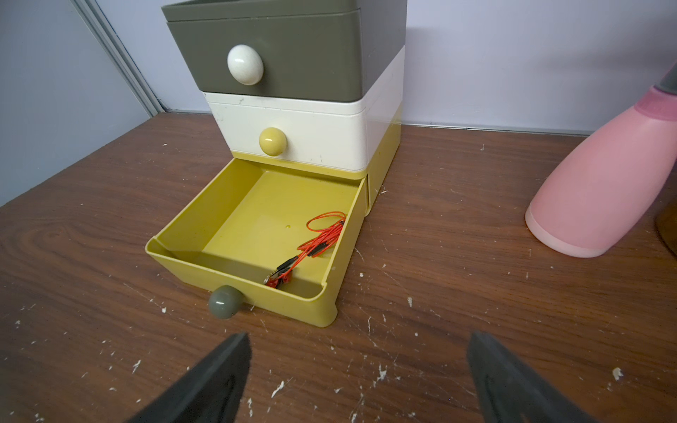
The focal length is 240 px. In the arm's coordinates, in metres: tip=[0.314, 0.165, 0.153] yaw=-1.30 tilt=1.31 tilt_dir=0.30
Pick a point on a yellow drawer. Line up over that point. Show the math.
Yellow drawer: at (293, 303)
Spot straight below the gripper: (370, 421)
Gap right in the image ≈ -0.060 m
Gap up in the image ≈ 0.068 m
Image right, in the arm's axes = (cos(yaw), sin(yaw)) = (cos(-1.30), sin(-1.30)) = (0.267, -0.964)
Image up, in the arm's axes = (-sin(yaw), cos(yaw)) = (0.964, 0.267)
Move = gap right * image right + gap up * image up = -0.060 * (0.267, -0.964) + 0.068 * (0.964, 0.267) = (0.050, 0.076) m
Goal = tip + move = (0.314, 0.165) + (0.050, 0.076) = (0.364, 0.241) m
Length of the move = sqrt(0.050^2 + 0.076^2) = 0.091 m
Lined up before the move (within 0.02 m)? 0.091 >= 0.02, so no
